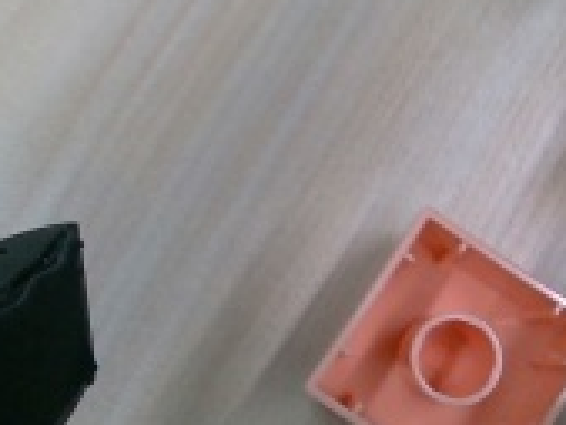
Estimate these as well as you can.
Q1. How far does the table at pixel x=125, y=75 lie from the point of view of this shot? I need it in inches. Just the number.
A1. 5.4

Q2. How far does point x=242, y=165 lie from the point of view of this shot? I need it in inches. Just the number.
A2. 5.2

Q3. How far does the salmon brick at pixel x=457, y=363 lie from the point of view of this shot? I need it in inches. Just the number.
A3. 4.4

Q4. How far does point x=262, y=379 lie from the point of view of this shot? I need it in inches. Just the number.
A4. 5.0

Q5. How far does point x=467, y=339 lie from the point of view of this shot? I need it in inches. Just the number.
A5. 4.4

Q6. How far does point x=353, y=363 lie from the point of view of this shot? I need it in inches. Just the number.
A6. 4.6

